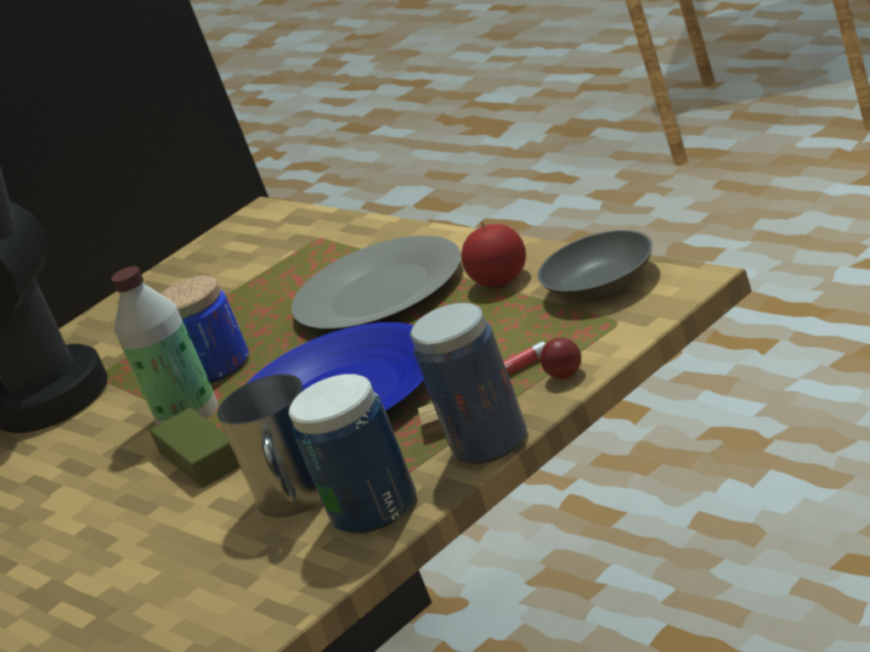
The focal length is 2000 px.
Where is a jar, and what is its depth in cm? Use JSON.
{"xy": [468, 383], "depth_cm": 178.5}
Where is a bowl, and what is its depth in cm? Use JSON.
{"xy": [596, 264], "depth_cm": 209.8}
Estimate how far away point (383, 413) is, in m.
1.769
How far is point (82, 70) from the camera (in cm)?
241.0
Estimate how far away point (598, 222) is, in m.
3.856
